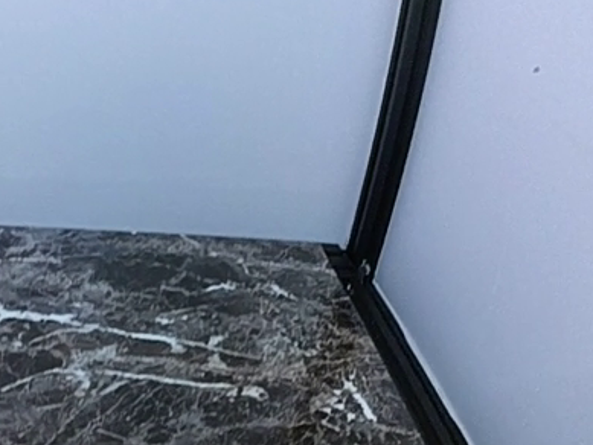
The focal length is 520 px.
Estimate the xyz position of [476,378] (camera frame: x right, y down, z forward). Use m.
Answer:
(0.145, 0.118, 0.384)

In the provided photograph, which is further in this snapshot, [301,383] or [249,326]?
[249,326]

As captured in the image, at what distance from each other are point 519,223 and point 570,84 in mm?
106

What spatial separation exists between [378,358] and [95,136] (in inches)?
12.89

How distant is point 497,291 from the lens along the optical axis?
0.378 m

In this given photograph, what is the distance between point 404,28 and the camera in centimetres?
48.6

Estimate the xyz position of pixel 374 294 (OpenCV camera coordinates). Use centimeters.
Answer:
(8.5, 7.7, 55.9)

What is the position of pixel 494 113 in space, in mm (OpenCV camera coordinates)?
(160, -88, 397)

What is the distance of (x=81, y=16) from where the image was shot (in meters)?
0.420

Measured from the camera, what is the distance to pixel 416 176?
20.11 inches

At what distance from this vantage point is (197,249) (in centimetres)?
47.8

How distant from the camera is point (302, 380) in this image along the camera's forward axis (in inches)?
13.45

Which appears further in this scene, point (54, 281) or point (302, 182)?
point (302, 182)

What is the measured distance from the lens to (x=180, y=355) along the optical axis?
0.338m

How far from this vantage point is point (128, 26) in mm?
437

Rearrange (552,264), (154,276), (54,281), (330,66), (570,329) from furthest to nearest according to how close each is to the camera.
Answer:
(330,66) → (154,276) → (54,281) → (552,264) → (570,329)

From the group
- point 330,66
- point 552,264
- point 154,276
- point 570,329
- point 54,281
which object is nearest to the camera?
point 570,329

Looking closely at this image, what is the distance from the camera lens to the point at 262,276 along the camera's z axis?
457 mm

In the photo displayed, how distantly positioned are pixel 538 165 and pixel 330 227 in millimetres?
278

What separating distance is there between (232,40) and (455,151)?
22.5 cm

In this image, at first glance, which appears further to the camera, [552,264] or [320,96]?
[320,96]

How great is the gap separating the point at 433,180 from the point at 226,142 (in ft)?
0.666

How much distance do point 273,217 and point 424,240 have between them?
6.47 inches
